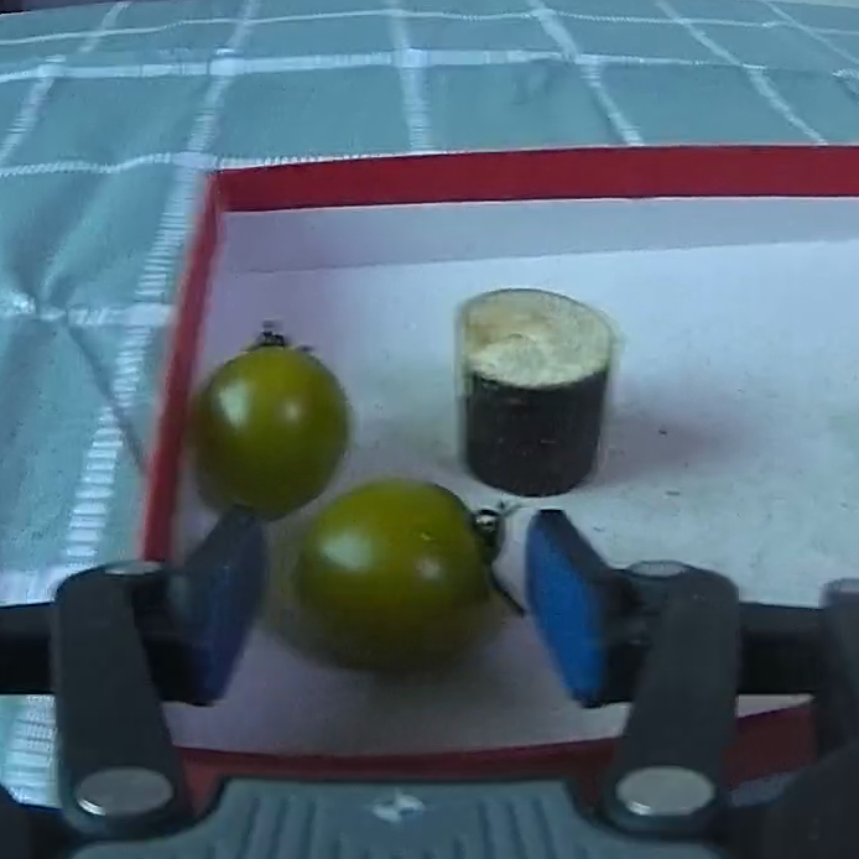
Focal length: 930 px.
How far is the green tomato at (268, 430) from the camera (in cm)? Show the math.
Physical size ≈ 3.3 cm
Edge pixels: (199, 393), (337, 468)
Apparent size = √((337 − 199)² + (468 − 393)²) = 157 px
Distance = focal length × physical size / apparent size = 930 × 3.3 / 157 = 19.5 cm
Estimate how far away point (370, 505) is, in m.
0.16
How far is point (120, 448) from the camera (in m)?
0.22
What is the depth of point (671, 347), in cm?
24.7
